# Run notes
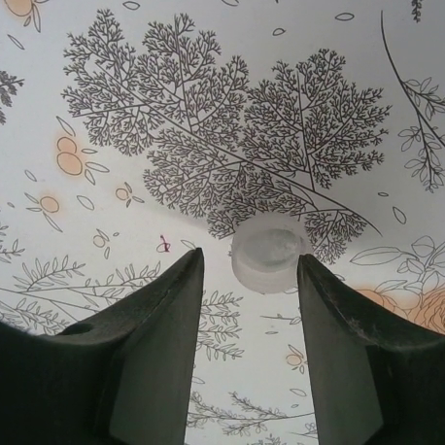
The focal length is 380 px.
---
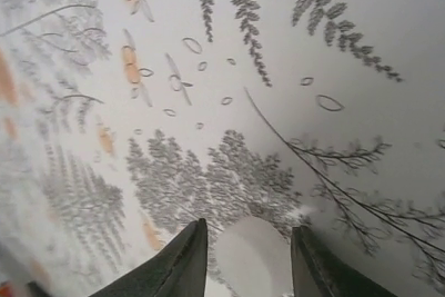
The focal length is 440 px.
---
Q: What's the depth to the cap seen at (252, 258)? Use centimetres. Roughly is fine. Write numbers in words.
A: Seventeen centimetres.
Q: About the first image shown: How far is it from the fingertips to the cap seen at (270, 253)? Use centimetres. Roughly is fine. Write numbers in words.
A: Two centimetres.
